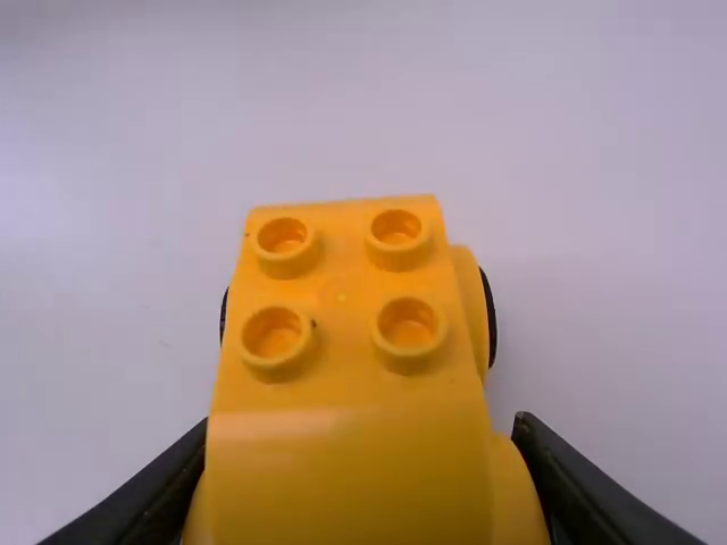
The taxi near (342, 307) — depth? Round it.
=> Roughly 7 cm from the viewpoint.
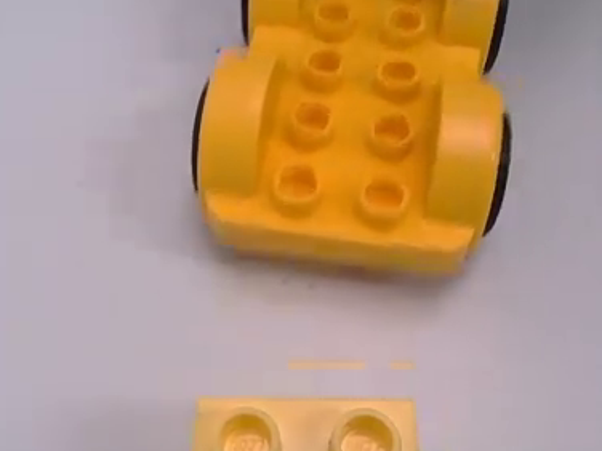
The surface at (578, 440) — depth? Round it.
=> Roughly 12 cm from the viewpoint.
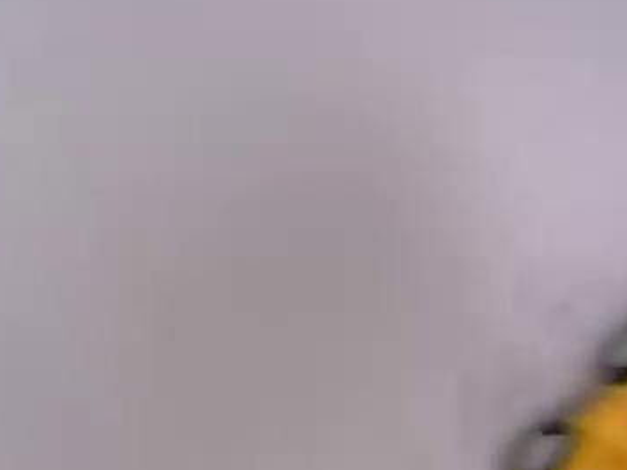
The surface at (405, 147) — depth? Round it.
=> Roughly 24 cm from the viewpoint.
